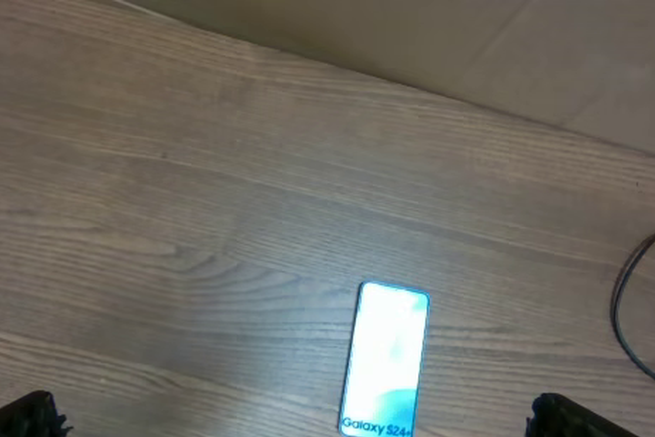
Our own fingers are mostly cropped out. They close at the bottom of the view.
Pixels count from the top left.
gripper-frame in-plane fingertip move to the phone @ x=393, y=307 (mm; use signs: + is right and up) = [116, -190]
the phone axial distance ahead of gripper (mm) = 343
